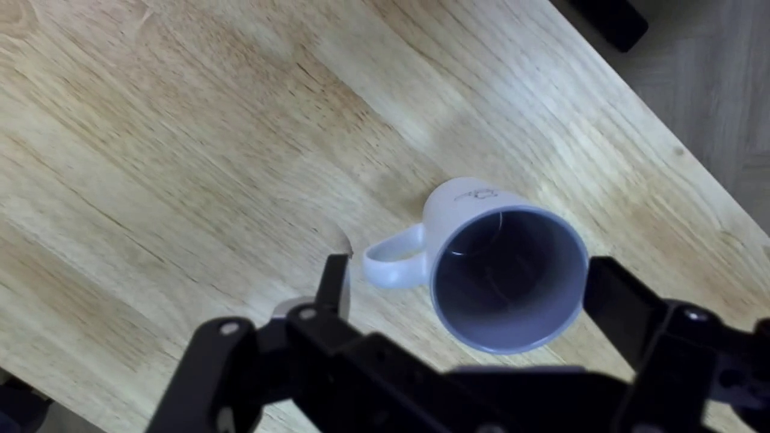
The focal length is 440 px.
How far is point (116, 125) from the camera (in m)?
0.328
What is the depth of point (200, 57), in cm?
31.7
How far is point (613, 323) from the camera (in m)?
0.142
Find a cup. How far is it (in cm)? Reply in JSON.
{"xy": [495, 254], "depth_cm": 33.4}
